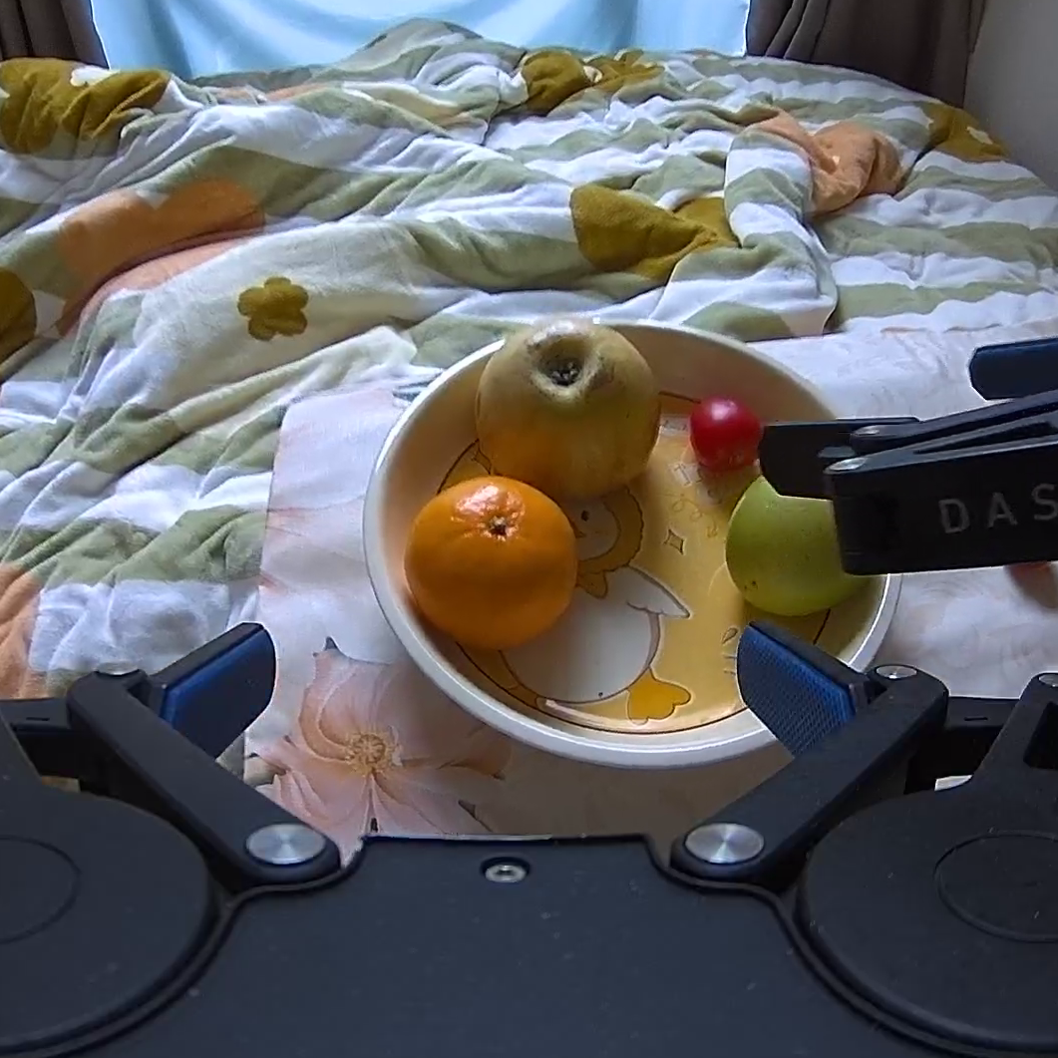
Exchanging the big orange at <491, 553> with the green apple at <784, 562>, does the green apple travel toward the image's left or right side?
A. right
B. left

B.

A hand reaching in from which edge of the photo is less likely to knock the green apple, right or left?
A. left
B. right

A.

